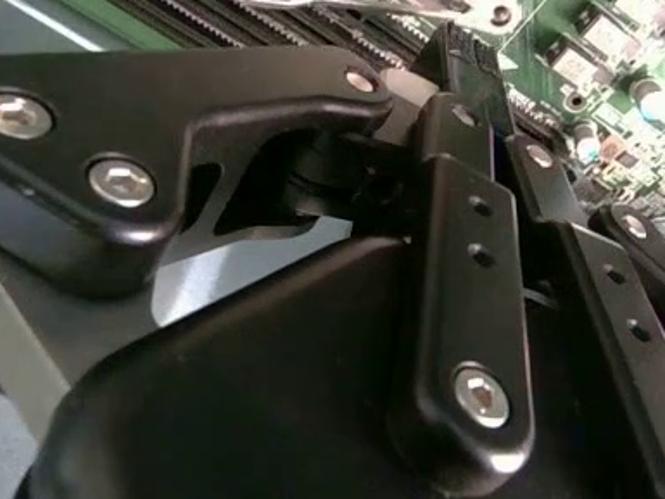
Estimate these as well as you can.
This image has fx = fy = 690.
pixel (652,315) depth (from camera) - 10 cm
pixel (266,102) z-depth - 10 cm
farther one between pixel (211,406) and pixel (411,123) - pixel (411,123)
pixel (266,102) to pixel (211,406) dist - 5 cm
